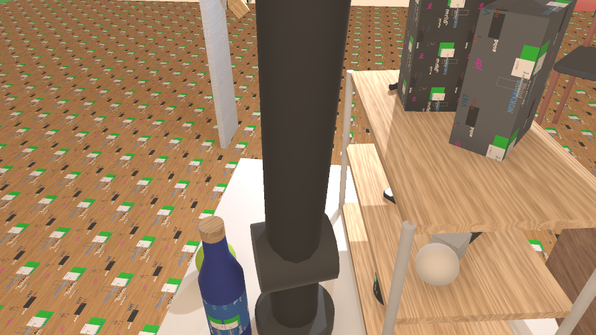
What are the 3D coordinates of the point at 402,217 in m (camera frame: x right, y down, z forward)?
(0.102, 0.049, 0.393)

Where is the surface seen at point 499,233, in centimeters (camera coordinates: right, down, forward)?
(28.2, 9.3, 56.1)

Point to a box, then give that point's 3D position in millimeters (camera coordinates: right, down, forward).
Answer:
(507,73), at (211, -95, 404)

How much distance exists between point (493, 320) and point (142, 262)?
4.462ft

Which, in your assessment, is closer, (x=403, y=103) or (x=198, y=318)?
(x=403, y=103)

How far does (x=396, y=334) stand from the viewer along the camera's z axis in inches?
23.46

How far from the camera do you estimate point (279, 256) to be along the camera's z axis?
19.32 inches

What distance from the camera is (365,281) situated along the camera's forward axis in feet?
2.215

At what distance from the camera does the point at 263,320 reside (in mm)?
593

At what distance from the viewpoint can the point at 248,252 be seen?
749 mm

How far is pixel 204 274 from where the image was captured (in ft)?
1.660

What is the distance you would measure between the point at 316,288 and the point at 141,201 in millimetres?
1470

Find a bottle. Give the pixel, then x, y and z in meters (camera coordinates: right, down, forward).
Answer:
(222, 282), at (-0.095, 0.145, 0.504)

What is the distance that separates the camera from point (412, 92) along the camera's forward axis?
0.536m

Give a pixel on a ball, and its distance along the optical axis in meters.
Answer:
(437, 264), 0.461 meters

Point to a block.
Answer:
(238,7)

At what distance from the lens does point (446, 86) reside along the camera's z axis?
20.82 inches

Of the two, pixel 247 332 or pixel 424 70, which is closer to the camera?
pixel 424 70

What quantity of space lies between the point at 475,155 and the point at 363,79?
24.4cm

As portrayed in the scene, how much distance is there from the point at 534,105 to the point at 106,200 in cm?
180.8

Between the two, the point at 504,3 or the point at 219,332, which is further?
the point at 219,332
